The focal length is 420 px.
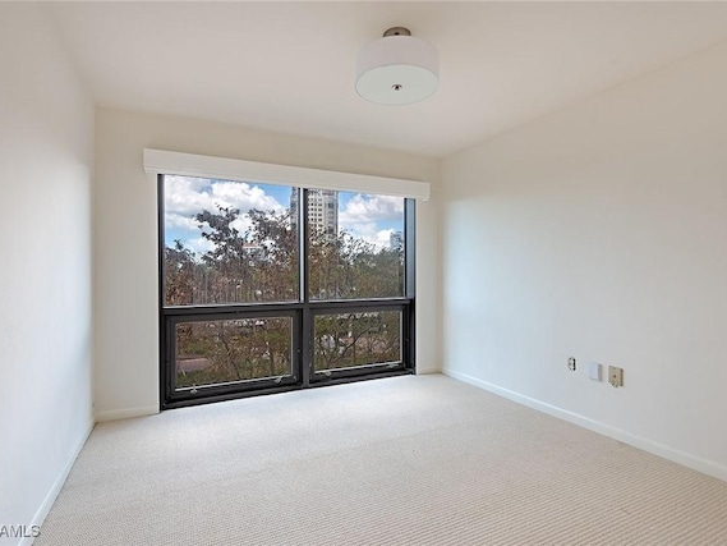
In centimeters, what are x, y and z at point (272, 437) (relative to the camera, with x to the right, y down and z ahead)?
(-60, 109, 274)

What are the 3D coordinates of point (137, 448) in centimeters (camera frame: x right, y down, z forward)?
(-140, 109, 257)

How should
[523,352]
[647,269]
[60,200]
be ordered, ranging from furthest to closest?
[523,352] → [647,269] → [60,200]

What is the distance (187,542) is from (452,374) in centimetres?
304

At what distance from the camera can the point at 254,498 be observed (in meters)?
2.01

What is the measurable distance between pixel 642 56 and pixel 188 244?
131 inches

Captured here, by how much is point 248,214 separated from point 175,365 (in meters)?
1.39

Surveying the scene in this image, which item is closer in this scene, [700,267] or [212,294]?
[700,267]

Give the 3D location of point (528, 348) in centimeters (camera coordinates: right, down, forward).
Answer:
(134, 61, 338)

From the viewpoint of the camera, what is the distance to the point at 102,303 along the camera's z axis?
303 cm

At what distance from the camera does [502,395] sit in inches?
142

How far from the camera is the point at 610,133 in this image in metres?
2.75

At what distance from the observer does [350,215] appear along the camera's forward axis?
13.4 ft

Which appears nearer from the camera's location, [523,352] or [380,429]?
[380,429]

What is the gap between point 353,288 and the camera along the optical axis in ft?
13.4

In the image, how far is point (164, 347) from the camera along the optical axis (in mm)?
3300

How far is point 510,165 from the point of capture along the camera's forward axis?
355 cm

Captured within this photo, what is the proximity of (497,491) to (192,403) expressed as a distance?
2.43m

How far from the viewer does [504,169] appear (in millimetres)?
3615

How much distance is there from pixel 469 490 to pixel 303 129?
2.92 m

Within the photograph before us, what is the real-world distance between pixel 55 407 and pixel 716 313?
11.3 feet

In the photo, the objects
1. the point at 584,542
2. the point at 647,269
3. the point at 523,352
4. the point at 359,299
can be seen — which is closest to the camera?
the point at 584,542
